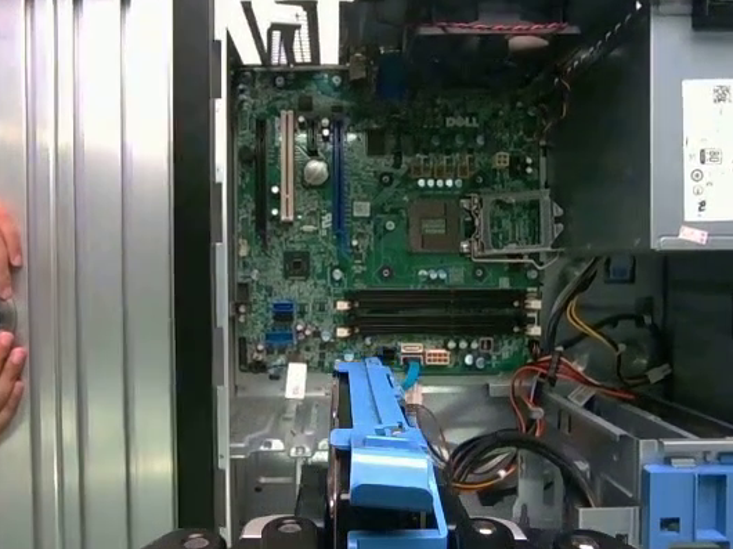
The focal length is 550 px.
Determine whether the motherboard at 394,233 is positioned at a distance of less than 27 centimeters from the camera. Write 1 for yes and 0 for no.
0
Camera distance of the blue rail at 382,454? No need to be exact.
Approximately 12 centimeters
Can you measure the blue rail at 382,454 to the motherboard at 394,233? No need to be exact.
Approximately 33 centimeters
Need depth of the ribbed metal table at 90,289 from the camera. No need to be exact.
Approximately 45 centimeters
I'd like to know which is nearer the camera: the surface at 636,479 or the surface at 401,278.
The surface at 636,479
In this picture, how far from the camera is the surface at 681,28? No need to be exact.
Approximately 31 centimeters
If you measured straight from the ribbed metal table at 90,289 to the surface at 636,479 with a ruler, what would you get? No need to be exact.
Approximately 42 centimeters
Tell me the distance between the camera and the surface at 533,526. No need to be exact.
Approximately 41 centimeters
